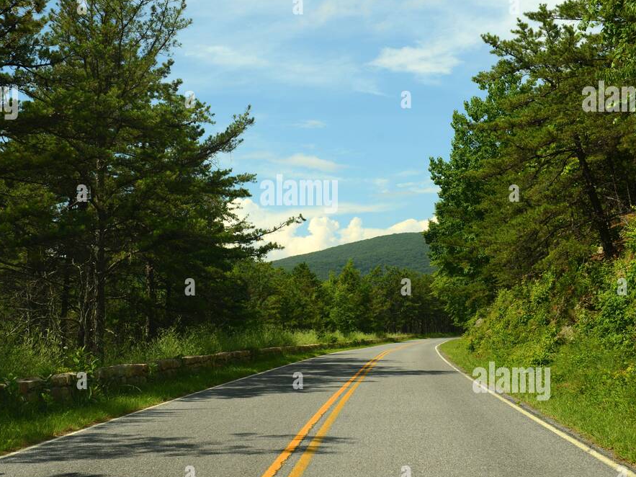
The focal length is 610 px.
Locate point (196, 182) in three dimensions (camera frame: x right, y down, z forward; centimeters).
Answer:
(-514, -236, 2540)

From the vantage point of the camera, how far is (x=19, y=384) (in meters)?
11.0

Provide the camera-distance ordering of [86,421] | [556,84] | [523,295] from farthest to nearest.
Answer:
[523,295] → [556,84] → [86,421]

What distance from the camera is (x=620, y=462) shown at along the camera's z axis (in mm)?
7540

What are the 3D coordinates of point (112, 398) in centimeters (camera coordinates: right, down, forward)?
(-462, 358, 1358)

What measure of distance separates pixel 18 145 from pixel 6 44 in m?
3.21

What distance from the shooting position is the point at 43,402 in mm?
11740

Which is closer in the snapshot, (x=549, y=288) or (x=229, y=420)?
(x=229, y=420)

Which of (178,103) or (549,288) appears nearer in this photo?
(549,288)

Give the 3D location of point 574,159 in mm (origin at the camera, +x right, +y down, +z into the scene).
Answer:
(8951, -2765, 21499)

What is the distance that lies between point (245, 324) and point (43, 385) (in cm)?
2614

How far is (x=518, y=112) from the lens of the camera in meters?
20.7

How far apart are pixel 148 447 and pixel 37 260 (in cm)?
1878

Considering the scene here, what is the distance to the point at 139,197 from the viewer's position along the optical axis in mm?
23203

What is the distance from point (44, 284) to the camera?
98.0 feet

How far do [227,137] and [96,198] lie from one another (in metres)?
6.02

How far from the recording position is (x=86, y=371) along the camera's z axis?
13570 mm

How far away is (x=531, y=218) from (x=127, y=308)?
2416 cm

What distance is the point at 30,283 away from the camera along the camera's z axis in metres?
35.9

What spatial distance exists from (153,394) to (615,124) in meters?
14.0

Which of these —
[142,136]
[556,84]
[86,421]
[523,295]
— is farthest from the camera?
[523,295]

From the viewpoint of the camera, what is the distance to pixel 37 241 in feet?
67.4
